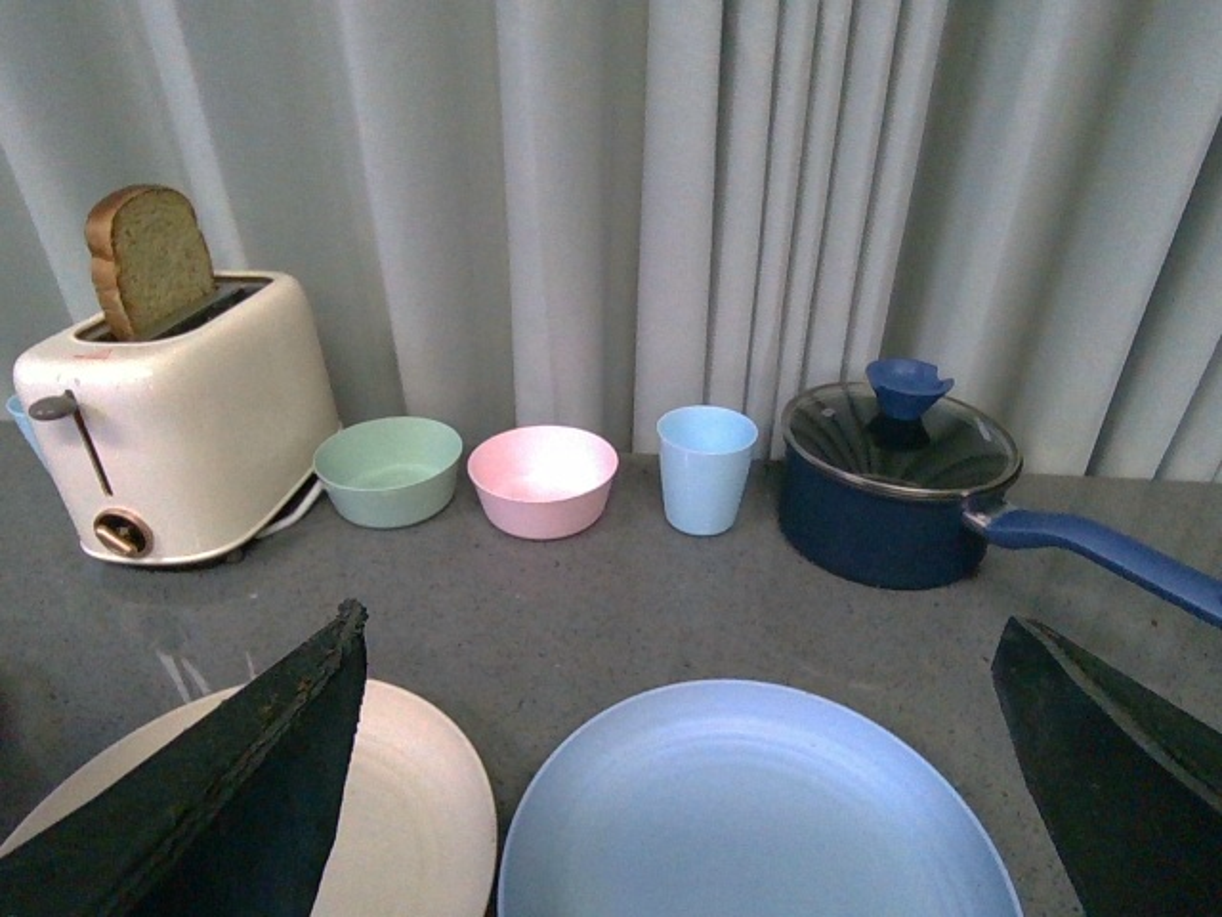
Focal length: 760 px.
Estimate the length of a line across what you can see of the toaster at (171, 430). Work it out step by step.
Physical span ≈ 21.4 cm
Edge pixels: (50, 472), (327, 378)
Apparent span = √((327 - 50)² + (472 - 378)²) = 293 px
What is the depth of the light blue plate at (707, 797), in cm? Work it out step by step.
Physical span ≈ 21.0 cm
Edge pixels: (524, 798), (961, 798)
Apparent span = 961 - 524 = 437 px
Distance = focal length · physical span / apparent span = 760 · 21.0 / 437 = 36.5 cm
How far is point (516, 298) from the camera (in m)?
0.633
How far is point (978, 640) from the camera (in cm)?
48.7
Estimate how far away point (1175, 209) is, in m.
0.536
